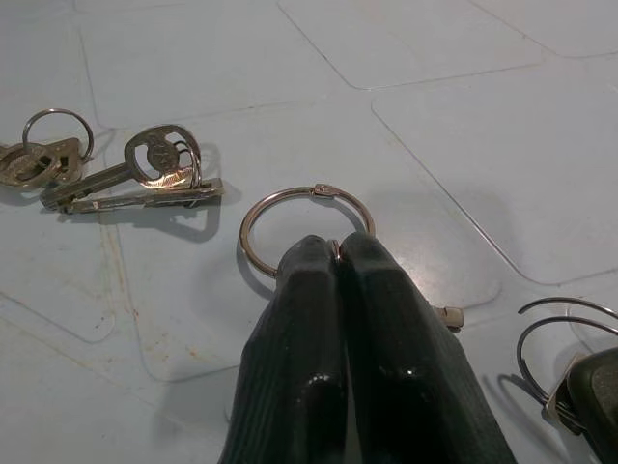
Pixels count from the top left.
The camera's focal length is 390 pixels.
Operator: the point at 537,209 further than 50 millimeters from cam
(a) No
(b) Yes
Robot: b
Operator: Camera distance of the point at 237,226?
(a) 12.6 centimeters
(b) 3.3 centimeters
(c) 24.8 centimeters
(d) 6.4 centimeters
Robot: a
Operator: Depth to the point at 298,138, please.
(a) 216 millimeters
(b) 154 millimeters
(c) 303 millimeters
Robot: b
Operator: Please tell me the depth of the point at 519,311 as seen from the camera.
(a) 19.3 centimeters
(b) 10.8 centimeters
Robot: b
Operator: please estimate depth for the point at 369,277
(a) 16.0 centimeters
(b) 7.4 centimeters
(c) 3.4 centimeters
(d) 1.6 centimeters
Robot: b
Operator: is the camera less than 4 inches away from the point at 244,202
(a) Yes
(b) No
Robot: b
